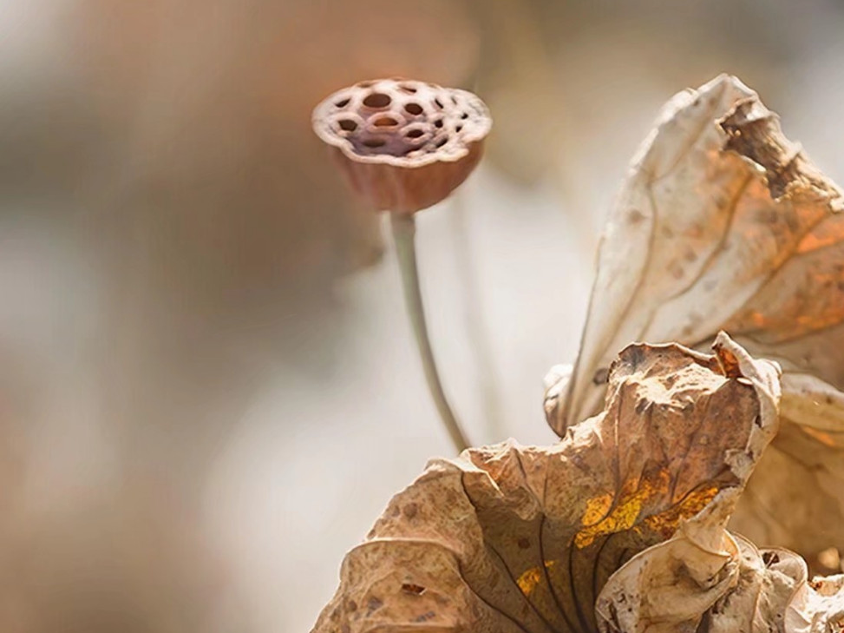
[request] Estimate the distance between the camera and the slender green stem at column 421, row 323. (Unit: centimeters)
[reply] 110.8 cm
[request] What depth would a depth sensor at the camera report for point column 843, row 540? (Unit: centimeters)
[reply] 105.1 cm
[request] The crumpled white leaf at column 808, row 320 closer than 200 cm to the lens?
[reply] yes
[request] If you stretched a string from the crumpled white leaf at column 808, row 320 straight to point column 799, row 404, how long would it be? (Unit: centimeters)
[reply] 4.3 cm
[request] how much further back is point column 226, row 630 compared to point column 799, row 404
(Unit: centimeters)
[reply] 22.9 cm
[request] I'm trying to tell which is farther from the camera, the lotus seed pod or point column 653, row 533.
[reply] the lotus seed pod
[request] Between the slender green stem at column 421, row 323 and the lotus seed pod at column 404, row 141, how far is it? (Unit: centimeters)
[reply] 11.1 cm
